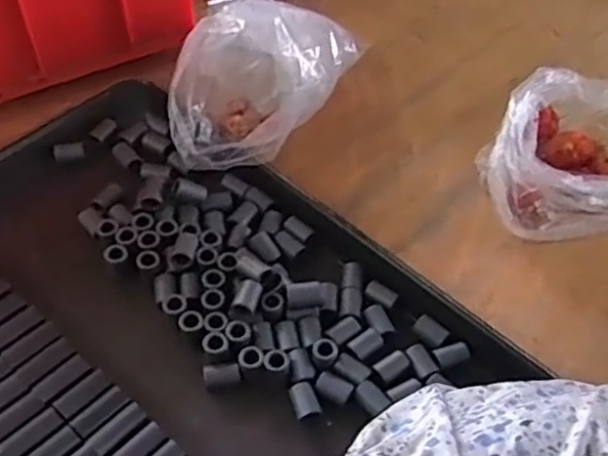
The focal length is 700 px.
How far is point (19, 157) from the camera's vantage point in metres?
0.477

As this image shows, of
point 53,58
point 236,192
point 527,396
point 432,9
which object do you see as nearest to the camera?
point 527,396

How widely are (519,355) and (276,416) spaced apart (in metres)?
0.142

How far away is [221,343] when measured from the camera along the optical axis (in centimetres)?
39.0

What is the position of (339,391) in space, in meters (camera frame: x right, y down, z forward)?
(0.020, 0.091, 0.383)

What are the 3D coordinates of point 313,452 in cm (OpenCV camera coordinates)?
(0.5, 12.4, 37.4)

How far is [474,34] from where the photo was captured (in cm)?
62.4

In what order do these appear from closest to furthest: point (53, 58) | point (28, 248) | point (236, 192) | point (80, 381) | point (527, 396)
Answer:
point (527, 396), point (80, 381), point (28, 248), point (236, 192), point (53, 58)

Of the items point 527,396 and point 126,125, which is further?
point 126,125

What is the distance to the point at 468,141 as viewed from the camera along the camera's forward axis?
532 mm

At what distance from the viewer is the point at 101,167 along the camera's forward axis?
18.97 inches

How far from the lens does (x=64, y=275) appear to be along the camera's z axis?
417 millimetres

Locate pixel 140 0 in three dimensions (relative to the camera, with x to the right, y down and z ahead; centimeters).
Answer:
(-12.1, -16.7, 53.6)

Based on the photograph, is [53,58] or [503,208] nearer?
[503,208]

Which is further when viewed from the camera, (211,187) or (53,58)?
(53,58)

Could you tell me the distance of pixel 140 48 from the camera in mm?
561

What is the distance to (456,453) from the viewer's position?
11.63 inches

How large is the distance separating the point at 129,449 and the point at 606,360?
0.285m

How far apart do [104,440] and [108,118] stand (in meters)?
0.248

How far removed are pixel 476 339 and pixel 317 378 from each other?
0.319ft

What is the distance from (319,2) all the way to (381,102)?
133 millimetres

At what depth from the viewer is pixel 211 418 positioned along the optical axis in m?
0.378

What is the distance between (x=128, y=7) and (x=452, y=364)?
350mm
